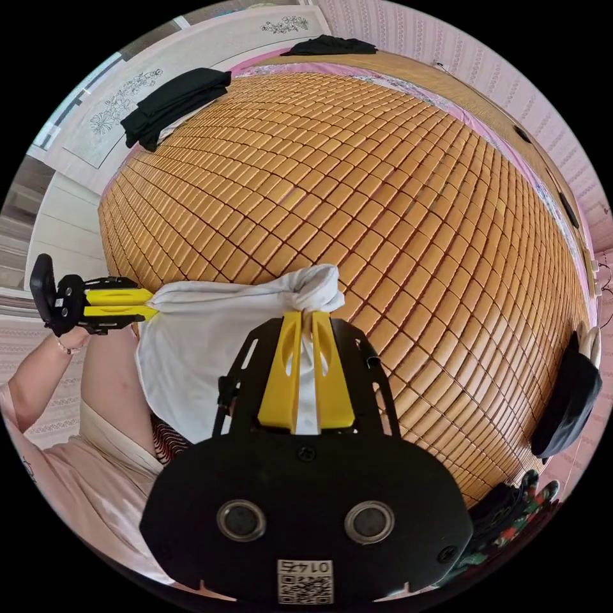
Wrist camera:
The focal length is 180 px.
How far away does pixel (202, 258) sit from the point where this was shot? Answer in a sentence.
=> The distance between the lens and pixel (202, 258) is 21.4 cm.
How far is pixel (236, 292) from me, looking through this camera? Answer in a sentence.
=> The z-distance from the camera to pixel (236, 292) is 20.2 cm.
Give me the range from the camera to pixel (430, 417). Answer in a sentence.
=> Pixel (430, 417) is at a depth of 16.2 cm.
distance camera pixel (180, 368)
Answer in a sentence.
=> Pixel (180, 368) has a depth from the camera of 21.0 cm.
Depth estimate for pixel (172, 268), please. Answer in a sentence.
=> The z-distance from the camera to pixel (172, 268) is 22.3 cm.
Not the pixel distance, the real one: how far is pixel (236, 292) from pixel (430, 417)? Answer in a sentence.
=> Pixel (236, 292) and pixel (430, 417) are 27.6 cm apart.
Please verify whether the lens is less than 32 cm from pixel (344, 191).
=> Yes.
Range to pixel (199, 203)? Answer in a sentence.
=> From the lens, pixel (199, 203) is about 22.3 cm away.
